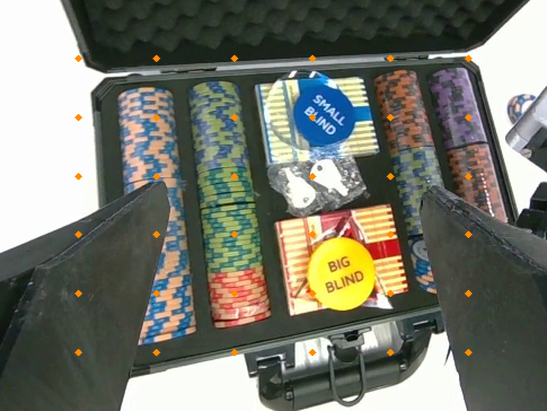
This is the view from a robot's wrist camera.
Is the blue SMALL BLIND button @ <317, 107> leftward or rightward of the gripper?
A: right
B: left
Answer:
A: right
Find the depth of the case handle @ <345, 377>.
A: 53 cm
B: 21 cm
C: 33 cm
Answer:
C: 33 cm
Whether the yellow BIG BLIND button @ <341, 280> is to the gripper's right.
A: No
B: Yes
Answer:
B: Yes
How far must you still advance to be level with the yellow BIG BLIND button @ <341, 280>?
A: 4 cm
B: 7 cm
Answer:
A: 4 cm
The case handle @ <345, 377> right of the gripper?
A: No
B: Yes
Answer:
B: Yes
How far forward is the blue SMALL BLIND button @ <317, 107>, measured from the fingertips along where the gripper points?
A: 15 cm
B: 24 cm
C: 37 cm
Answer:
A: 15 cm
